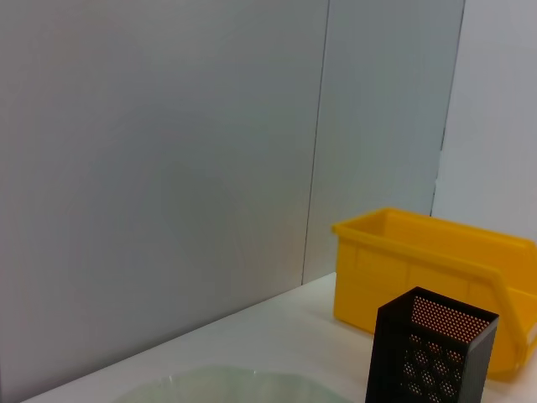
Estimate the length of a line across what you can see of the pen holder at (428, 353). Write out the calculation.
Real size ≈ 9.2 cm
Edge pixels: (373, 342), (489, 358)
Apparent size = sqrt((489 - 373)^2 + (358 - 342)^2) = 117 px
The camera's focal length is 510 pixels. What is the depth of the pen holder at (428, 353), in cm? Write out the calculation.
Distance = focal length * real size / apparent size = 510 * 9.2 / 117 = 40.1 cm
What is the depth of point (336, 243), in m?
0.773
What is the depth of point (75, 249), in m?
0.455
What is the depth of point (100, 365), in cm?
50.4
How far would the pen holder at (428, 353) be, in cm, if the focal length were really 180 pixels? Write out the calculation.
Distance = focal length * real size / apparent size = 180 * 9.2 / 117 = 14.2 cm
